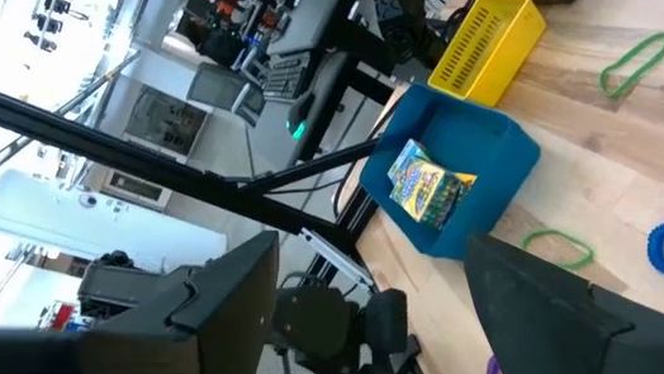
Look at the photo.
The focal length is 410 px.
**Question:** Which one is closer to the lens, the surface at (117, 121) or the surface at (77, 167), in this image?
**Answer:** The surface at (77, 167).

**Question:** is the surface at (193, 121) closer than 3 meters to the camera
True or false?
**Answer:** False.

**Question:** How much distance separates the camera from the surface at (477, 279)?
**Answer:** 0.10 meters.

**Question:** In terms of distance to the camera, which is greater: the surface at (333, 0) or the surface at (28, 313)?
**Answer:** The surface at (28, 313).

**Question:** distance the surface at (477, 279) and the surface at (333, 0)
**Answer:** 1.03 meters.

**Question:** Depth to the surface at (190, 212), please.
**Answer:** 4.30 meters.

